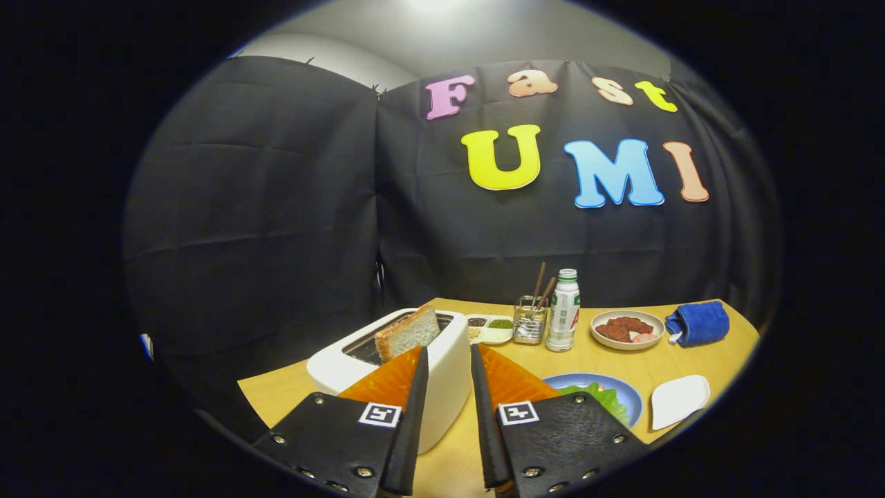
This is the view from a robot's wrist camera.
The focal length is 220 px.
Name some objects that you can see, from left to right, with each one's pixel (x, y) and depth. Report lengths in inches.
- white toaster: [342, 363], 6.4 in
- colorful foam letter: [442, 93], 32.4 in
- colorful foam letter: [483, 169], 31.2 in
- white small dish: [489, 335], 19.5 in
- metal wire basket: [529, 321], 18.3 in
- white bottle: [565, 303], 15.2 in

